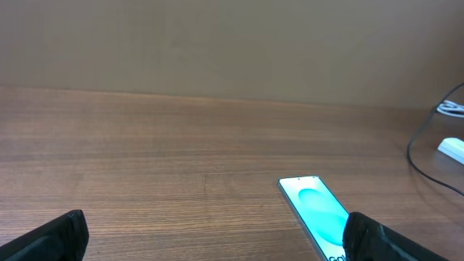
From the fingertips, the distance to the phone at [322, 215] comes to 0.284 metres.
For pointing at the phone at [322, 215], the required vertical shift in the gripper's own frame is down.
